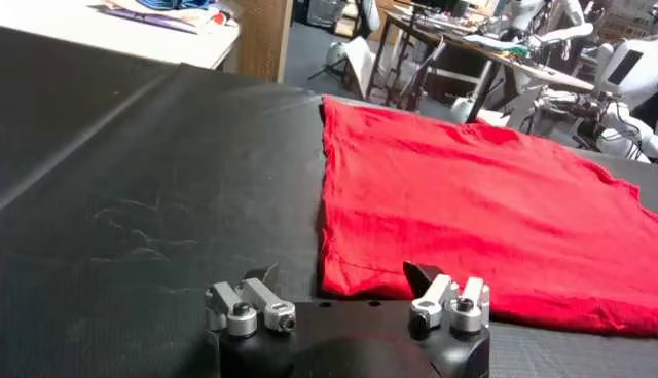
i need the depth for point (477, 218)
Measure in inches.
14.0 in
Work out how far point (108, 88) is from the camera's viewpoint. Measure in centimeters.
42.5 cm
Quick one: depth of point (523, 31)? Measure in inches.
98.6 in
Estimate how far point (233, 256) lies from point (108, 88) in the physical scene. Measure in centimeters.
32.5 cm
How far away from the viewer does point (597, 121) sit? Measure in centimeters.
150.2 cm
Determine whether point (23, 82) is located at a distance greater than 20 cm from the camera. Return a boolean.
true
